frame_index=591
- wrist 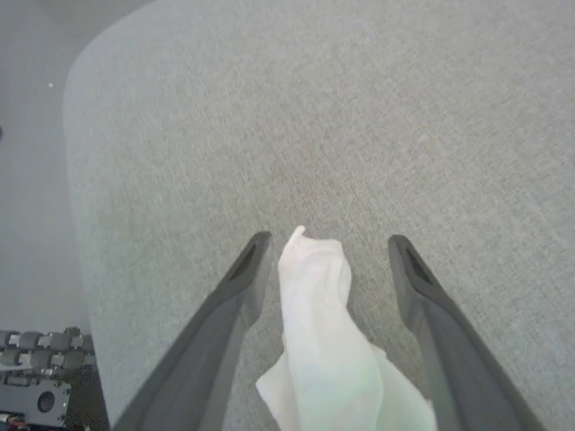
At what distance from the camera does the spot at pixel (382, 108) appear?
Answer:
18.4 cm
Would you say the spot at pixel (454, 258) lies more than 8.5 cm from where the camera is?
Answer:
yes
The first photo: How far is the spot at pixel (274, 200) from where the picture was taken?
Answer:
17.9 cm
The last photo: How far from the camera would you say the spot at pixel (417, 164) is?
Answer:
16.4 cm
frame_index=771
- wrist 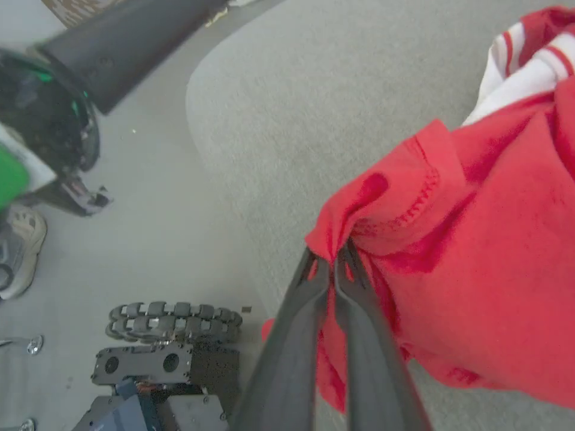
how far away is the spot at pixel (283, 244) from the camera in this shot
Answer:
21.2 cm
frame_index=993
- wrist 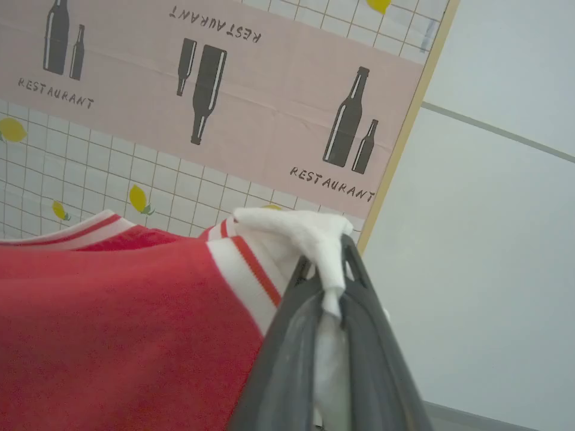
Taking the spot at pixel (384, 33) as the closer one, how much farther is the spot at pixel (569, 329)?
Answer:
23.1 cm
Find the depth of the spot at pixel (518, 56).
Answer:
62.0 cm
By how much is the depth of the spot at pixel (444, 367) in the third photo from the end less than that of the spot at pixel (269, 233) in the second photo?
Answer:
16.3 cm
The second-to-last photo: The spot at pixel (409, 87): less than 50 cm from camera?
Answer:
yes
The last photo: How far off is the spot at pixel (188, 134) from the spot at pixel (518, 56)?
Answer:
76.0 cm
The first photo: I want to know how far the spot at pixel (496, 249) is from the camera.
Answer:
13.7 cm
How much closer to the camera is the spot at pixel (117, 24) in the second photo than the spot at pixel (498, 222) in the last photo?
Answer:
60.7 cm
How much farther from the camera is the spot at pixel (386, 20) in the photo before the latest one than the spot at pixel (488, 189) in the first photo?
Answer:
11.1 cm
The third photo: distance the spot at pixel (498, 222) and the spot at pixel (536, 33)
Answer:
45.2 cm
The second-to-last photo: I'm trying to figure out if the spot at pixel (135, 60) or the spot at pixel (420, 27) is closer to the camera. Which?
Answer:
the spot at pixel (135, 60)
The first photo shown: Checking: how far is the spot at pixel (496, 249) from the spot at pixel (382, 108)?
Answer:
10.8 cm
